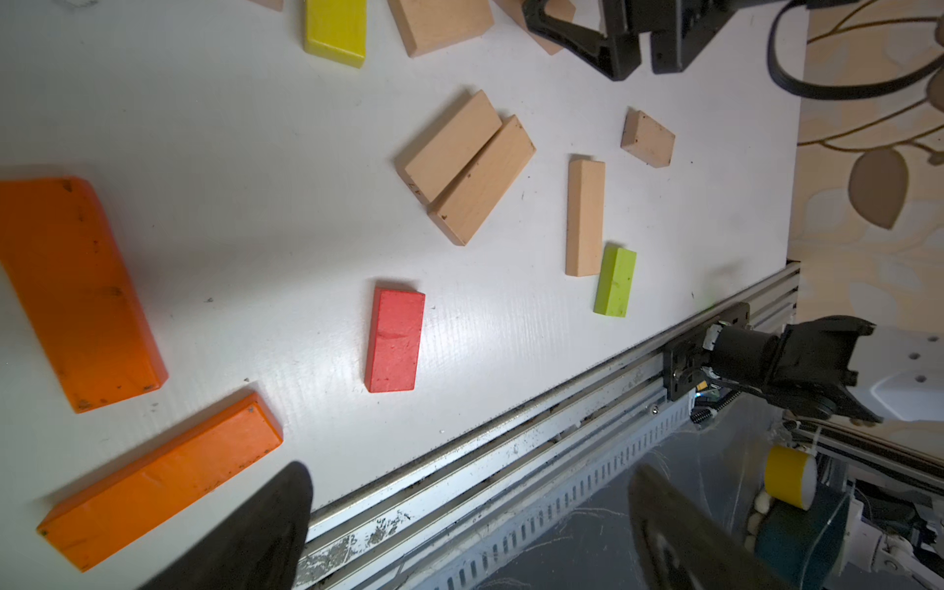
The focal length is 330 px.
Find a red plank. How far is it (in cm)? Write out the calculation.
Position in the image: (394, 339)
Opposite edges: (388, 392), (400, 290)
Size in pixels = sqrt((400 - 388)^2 + (392 - 290)^2) = 103 px
Real size: about 6.0 cm
Distance from the camera = focal length * real size / size in pixels = 330 * 6.0 / 103 = 19.2 cm
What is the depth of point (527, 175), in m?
0.252
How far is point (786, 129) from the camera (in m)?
0.467
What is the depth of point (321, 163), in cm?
18.1
